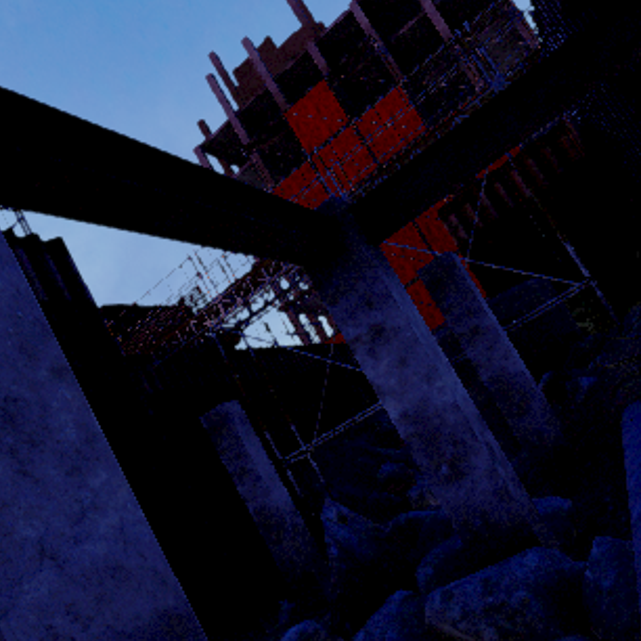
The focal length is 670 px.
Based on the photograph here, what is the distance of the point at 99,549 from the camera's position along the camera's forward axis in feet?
5.70

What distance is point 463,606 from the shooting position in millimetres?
4703

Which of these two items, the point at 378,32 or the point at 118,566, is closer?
the point at 118,566

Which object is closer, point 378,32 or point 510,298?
point 510,298

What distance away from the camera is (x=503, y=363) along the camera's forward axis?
35.2 ft

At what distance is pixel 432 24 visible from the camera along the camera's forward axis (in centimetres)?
5181

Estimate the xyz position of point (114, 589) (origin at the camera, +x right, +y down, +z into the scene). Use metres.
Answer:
(-0.56, 0.73, 1.70)

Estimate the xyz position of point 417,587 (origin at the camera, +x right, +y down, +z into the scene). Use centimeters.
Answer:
(119, 333, 808)

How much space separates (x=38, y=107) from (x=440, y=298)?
28.3 feet

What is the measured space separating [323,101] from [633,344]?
137 feet

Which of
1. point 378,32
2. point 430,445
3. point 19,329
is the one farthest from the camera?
point 378,32

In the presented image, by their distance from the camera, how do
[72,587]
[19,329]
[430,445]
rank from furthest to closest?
1. [430,445]
2. [19,329]
3. [72,587]

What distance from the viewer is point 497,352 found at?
10.8 metres

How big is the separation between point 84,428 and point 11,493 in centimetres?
38

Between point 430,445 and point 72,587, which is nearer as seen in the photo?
point 72,587

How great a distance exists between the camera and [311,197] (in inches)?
1993

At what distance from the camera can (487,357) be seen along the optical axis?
10.8 m

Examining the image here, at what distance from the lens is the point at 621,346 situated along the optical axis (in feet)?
42.1

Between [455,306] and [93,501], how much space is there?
380 inches

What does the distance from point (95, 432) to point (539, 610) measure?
3677 mm

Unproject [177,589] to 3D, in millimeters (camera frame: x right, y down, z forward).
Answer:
(-430, 804, 1888)

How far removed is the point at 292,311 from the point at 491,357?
42759mm

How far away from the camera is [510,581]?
4645 mm
